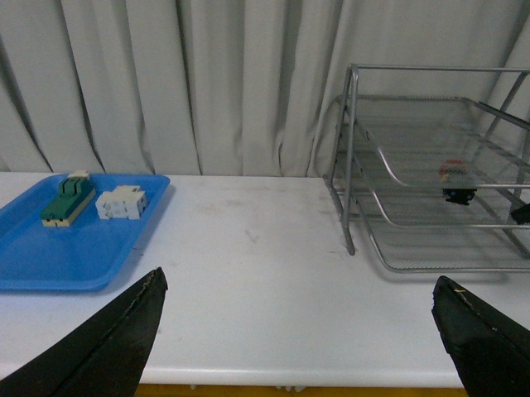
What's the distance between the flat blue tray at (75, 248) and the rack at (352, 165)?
46.2 cm

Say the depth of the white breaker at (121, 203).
57.9 cm

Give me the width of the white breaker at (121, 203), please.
8.5 cm

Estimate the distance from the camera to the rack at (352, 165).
53.1 cm

